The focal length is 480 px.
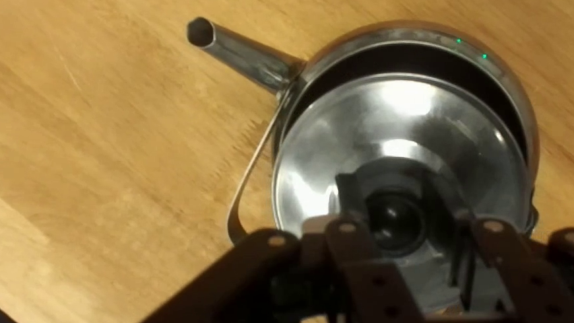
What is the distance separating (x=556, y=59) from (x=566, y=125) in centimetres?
3.4

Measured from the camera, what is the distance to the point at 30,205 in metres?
0.326

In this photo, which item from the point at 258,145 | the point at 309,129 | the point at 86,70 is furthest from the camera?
the point at 86,70

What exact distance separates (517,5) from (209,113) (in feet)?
0.568

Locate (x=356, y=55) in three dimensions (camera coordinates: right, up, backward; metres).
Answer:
(0.028, 0.043, -0.193)

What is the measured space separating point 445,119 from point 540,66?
10.0 cm

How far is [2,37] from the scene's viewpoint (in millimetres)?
302

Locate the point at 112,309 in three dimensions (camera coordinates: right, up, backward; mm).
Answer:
(-116, -98, -329)

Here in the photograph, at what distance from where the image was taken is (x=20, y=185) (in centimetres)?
32.4

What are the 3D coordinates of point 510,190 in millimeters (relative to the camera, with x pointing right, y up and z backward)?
(82, -11, -175)

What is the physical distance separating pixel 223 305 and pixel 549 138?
0.687 ft

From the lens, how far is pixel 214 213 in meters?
0.295

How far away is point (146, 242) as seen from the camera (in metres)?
0.311

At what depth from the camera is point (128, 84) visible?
29.0cm

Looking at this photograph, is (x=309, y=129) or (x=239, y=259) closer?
(x=239, y=259)

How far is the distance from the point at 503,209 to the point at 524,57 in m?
0.099

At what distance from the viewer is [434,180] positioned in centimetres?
16.1

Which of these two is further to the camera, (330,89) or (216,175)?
(216,175)

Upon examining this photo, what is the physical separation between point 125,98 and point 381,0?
0.519 feet

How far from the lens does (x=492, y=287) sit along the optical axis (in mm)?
111

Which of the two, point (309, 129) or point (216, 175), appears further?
point (216, 175)

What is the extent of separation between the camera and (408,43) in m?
0.189

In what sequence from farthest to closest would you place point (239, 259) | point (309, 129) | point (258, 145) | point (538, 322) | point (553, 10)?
point (258, 145) > point (553, 10) > point (309, 129) > point (239, 259) > point (538, 322)
